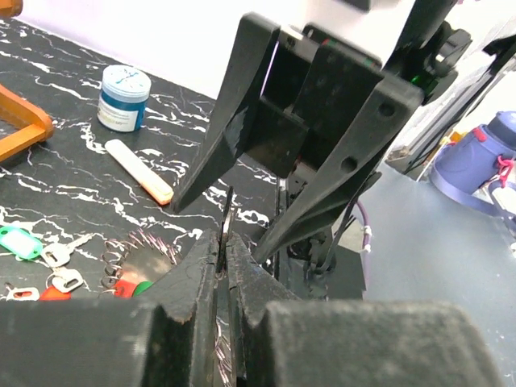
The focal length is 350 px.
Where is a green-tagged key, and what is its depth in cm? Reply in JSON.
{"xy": [18, 242], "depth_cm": 33.0}
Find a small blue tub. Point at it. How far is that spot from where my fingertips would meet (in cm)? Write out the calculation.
Where the fingertips would meet: at (221, 238), depth: about 14.9 cm
Small blue tub: at (122, 101), depth: about 46.4 cm
Forward = object depth - fingertip depth = 46.4 - 14.9 = 31.5 cm
Right of the fingertips: about -13.7 cm
Down from the fingertips: about -14.5 cm
Straight-line distance = sqrt(forward^2 + right^2 + down^2) = sqrt(31.5^2 + (-13.7)^2 + (-14.5)^2) = 37.3 cm
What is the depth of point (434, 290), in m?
0.511
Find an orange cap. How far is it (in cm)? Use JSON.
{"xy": [138, 172], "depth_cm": 44.0}
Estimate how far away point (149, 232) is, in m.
0.398
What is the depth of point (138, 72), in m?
0.488
